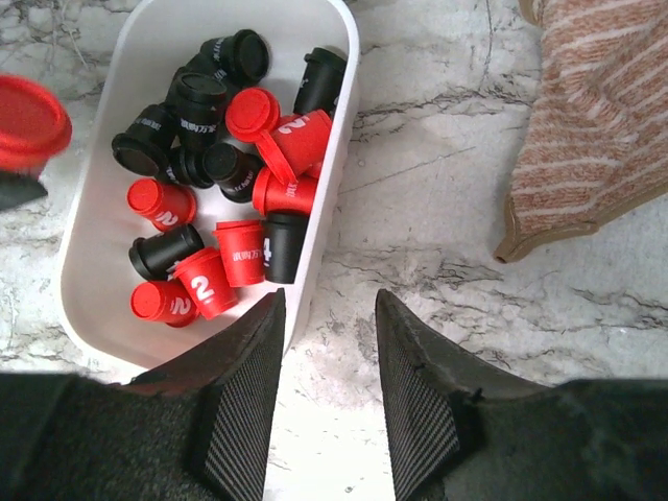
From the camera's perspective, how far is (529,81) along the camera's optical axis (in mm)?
264

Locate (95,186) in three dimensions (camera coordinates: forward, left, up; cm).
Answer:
(26.5, 15.7, 4.3)

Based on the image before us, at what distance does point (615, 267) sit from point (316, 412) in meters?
0.21

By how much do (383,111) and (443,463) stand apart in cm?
25.9

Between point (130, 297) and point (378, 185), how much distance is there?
0.591 feet

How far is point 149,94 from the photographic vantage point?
291 mm

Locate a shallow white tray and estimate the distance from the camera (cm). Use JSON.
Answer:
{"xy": [92, 248], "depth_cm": 27.1}

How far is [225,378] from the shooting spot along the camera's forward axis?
2.87 inches

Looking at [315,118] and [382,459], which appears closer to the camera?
[315,118]

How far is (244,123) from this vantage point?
25.9 centimetres

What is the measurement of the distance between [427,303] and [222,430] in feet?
0.70

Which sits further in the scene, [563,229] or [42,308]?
[42,308]

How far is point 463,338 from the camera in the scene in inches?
10.14

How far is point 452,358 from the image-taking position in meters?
0.09

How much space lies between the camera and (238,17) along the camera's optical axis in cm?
27.7

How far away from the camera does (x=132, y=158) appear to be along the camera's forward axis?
26.2 centimetres

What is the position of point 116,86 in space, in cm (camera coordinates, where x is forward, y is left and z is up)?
(26.5, 14.4, 10.9)

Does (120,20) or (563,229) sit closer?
(563,229)
